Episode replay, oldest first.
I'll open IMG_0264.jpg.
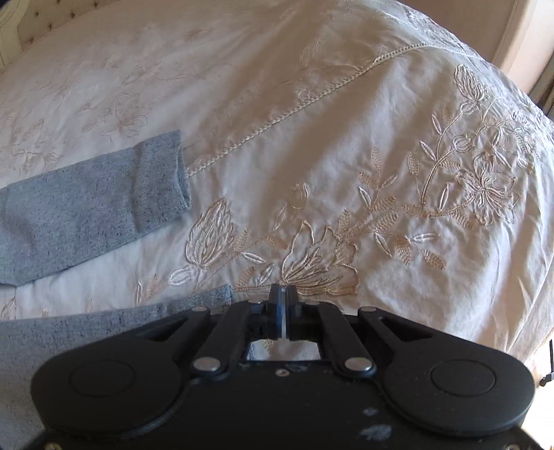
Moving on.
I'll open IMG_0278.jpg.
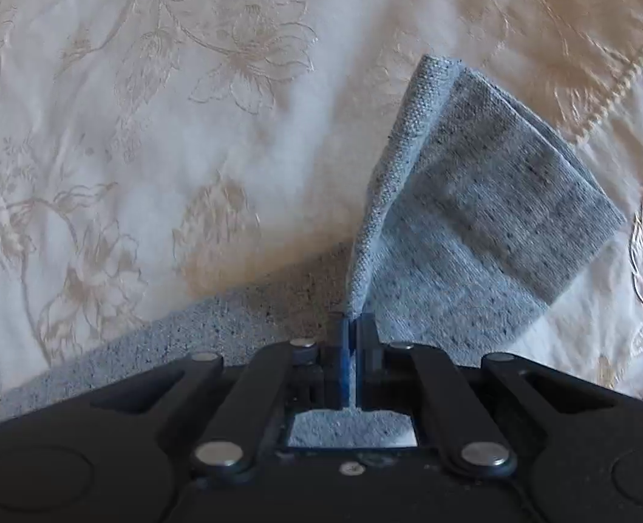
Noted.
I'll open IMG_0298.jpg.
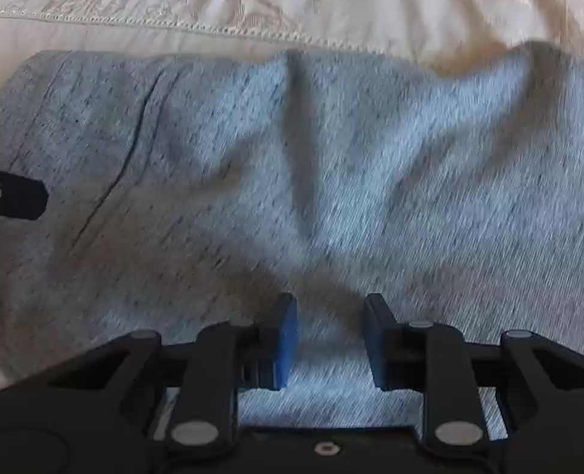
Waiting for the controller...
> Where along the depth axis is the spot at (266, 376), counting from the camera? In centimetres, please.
Roughly 9.6 cm
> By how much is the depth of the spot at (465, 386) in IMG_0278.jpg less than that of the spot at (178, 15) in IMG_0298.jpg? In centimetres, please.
17.5 cm
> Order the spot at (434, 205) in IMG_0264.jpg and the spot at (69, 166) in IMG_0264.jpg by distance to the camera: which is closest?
The spot at (434, 205) in IMG_0264.jpg
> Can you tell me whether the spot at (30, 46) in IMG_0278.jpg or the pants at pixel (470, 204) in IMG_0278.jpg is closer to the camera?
The pants at pixel (470, 204) in IMG_0278.jpg
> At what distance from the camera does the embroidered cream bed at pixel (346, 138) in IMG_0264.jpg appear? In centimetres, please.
Roughly 17.5 cm
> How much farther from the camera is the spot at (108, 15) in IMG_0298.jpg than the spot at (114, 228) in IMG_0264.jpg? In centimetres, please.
8.2 cm
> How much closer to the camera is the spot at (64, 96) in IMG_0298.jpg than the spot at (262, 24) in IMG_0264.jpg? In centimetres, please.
14.4 cm
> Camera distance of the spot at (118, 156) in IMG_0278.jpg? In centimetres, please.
Roughly 23.9 cm
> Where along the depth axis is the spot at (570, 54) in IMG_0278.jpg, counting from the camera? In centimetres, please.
Roughly 16.9 cm
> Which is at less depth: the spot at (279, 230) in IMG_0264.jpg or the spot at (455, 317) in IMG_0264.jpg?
The spot at (455, 317) in IMG_0264.jpg
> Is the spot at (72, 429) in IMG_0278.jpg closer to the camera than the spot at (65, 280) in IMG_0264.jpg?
Yes
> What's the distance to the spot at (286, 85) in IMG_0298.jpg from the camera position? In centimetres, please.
Roughly 18.7 cm
